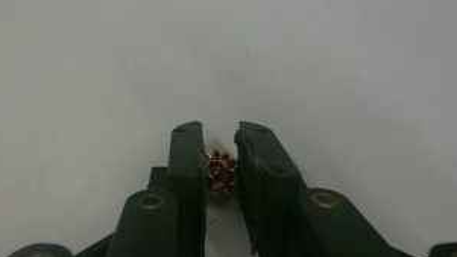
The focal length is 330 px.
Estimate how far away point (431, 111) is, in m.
0.12
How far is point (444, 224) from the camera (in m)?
0.11
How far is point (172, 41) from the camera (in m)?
0.14
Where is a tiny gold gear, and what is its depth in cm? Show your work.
Pixel: (219, 174)
Edge pixels: (222, 154), (222, 195)
Apparent size = 195 - 154 = 41 px
Physical size ≈ 1.2 cm
Depth = focal length * physical size / apparent size = 330 * 1.2 / 41 = 9.7 cm
